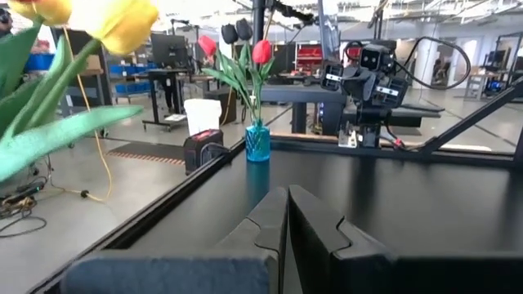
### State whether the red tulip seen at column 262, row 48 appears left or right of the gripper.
Left, that's it.

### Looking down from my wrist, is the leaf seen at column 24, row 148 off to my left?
Yes

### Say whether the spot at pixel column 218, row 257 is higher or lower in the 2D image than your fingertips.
The spot at pixel column 218, row 257 is lower in the 2D image.

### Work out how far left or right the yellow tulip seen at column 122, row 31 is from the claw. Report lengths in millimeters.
That's 104 mm left.

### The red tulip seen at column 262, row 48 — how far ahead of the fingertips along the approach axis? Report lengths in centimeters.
Still 43.1 cm.

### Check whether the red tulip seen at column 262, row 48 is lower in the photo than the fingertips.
No.

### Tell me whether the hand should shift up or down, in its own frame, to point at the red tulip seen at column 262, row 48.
You'd move up.

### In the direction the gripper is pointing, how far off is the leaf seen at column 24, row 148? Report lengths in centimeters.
The leaf seen at column 24, row 148: 4.4 cm.

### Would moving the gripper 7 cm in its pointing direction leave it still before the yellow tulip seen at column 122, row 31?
Yes

